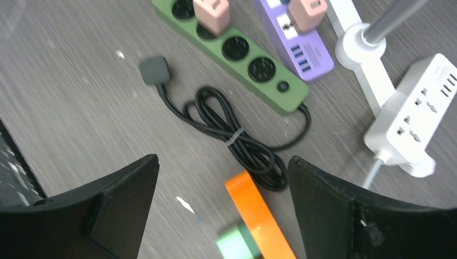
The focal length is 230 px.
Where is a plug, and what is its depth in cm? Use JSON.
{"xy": [212, 10], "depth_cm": 26.1}
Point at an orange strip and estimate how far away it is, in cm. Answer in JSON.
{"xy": [270, 229], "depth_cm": 26.1}
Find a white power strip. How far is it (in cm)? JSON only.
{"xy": [399, 135], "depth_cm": 25.6}
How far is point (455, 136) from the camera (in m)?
0.319
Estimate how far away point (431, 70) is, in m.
0.286
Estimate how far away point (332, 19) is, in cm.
33.2
